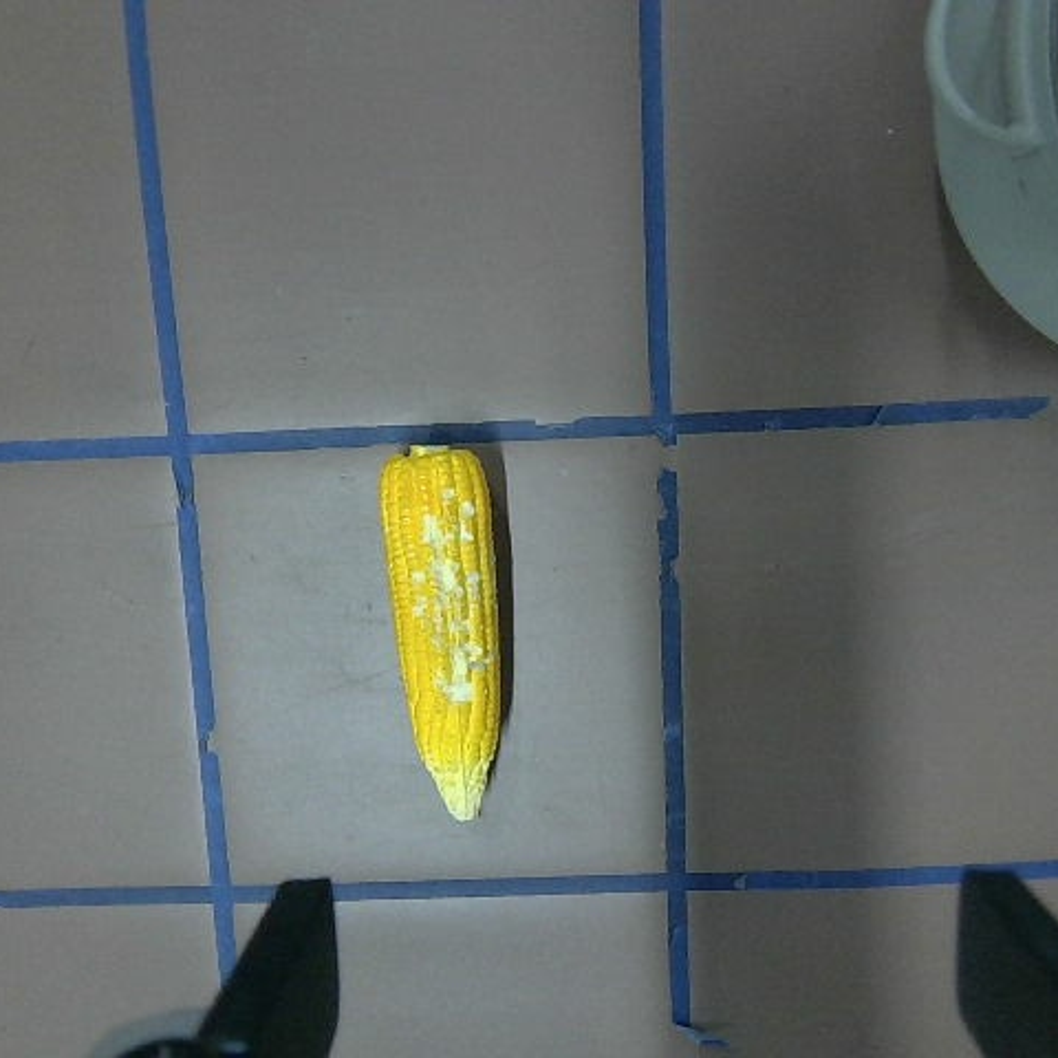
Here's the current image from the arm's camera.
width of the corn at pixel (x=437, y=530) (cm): 4.6
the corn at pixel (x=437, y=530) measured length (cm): 18.1
